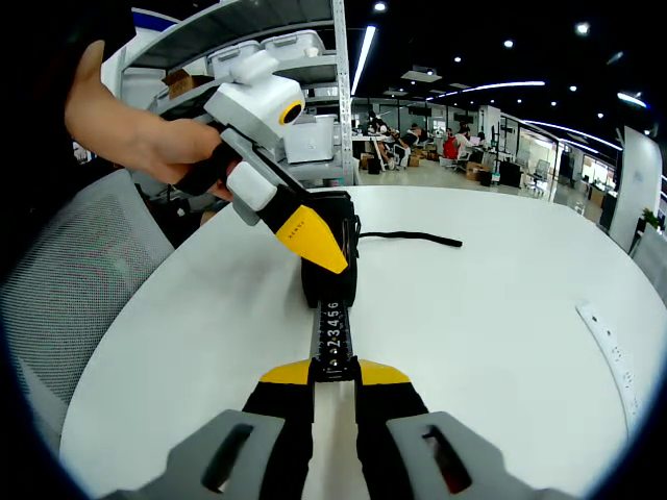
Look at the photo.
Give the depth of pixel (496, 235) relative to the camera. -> About 28.1 centimeters.
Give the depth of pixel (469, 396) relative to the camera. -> About 10.5 centimeters.
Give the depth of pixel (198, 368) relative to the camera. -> About 13.3 centimeters.
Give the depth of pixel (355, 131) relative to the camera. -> About 385.4 centimeters.
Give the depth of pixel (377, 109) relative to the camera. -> About 473.1 centimeters.
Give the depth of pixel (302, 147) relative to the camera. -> About 104.8 centimeters.
